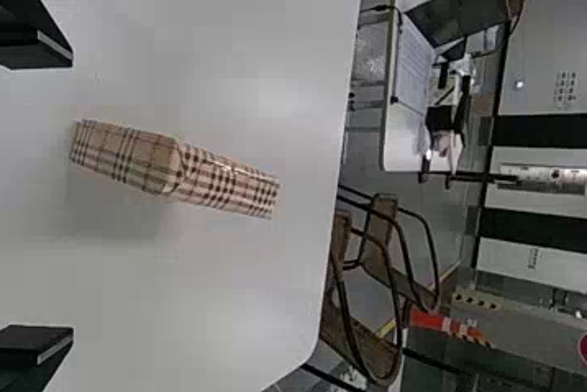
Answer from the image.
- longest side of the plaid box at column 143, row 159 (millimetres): 140
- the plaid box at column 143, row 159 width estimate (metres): 0.03
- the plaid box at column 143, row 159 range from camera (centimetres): 19
